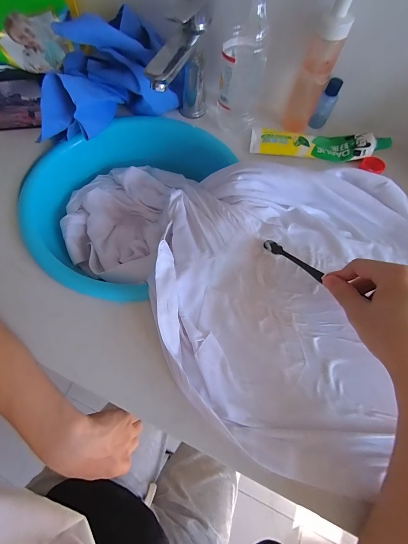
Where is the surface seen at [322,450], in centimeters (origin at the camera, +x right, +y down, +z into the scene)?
(11.3, 17.5, 27.3)

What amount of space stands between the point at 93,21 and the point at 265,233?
13.92 inches

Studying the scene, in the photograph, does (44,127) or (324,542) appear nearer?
(44,127)

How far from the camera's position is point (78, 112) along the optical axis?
0.373 metres

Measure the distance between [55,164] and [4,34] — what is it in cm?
18.4

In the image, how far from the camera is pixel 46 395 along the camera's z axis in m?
0.259

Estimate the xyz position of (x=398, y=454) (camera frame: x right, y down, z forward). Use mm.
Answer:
(156, 149, 234)

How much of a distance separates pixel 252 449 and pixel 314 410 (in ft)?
0.254

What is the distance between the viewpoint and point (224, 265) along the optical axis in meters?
0.345

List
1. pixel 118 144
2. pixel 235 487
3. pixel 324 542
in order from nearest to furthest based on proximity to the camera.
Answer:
pixel 118 144
pixel 235 487
pixel 324 542

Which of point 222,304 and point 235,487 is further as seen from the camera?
point 235,487

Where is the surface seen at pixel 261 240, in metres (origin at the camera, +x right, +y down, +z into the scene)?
(0.074, -0.044, 0.367)

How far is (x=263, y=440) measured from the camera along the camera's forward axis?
267mm

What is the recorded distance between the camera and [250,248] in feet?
1.180

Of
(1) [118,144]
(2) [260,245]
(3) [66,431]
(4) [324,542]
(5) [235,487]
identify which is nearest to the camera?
(3) [66,431]

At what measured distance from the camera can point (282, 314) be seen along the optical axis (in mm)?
330

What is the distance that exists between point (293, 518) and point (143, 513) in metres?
0.731

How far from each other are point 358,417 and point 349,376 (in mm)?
40

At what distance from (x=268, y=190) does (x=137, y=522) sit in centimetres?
54.0

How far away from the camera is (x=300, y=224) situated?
38.3 cm

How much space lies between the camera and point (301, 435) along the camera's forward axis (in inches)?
10.83

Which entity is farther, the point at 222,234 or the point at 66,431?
the point at 222,234

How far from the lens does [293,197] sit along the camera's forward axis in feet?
1.261
